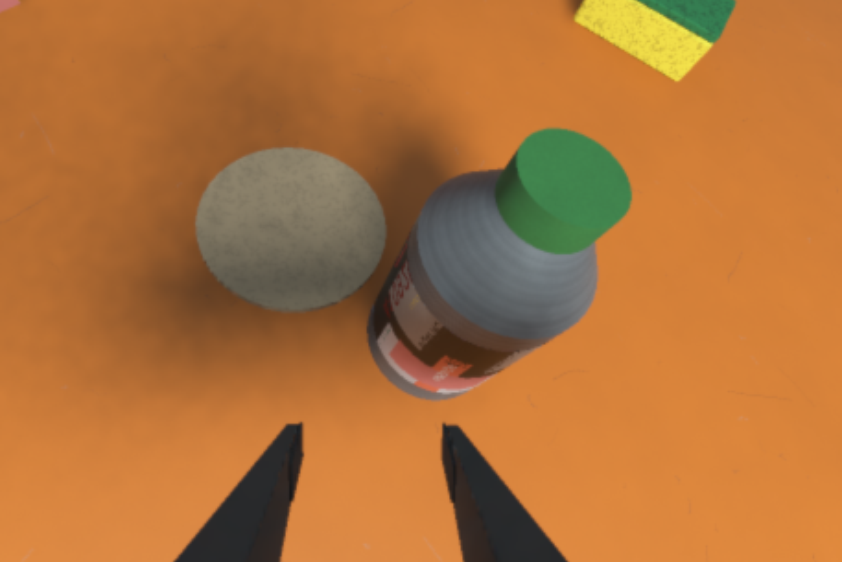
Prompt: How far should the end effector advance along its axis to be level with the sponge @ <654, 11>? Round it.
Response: The sponge @ <654, 11> lies ahead of the gripper tips, along the gripper axis, by 24 centimetres.

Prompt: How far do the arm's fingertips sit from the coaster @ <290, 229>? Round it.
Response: Distance from the claw tips to the coaster @ <290, 229> is estimated at 12 centimetres.

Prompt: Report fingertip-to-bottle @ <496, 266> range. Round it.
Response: From the fingertips, the distance to the bottle @ <496, 266> comes to 6 centimetres.

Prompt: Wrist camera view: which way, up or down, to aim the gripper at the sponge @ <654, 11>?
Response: In the wrist camera frame, the gripper points at the sponge @ <654, 11> by going up.

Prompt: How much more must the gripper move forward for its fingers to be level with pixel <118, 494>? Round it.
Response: Moving straight along its axis, the tool tip reaches the level of pixel <118, 494> after 3 centimetres.

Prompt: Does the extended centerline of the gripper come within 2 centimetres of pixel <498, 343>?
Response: No

